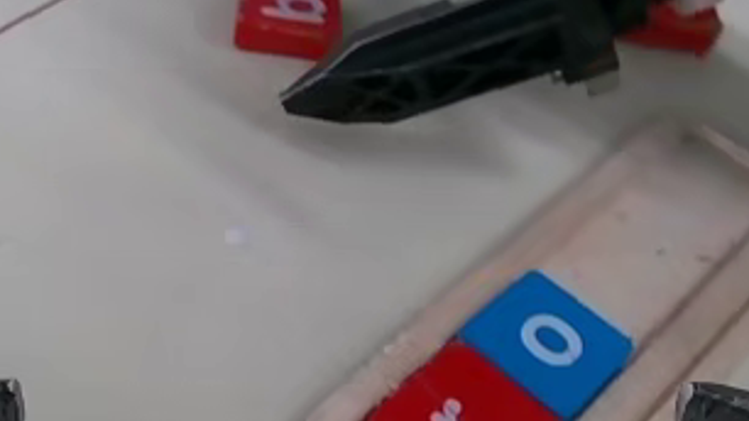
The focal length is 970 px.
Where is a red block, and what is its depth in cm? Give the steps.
Pixel: (290, 6)
Opposite edges: (241, 4), (340, 18)
Apparent span = √((340 - 241)² + (18 - 4)²) = 100 px
Real span ≈ 3.0 cm
Depth = focal length × real span / apparent span = 970 × 3.0 / 100 = 29.1 cm
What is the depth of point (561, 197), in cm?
26.2
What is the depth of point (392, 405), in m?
0.21
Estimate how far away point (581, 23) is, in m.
0.23
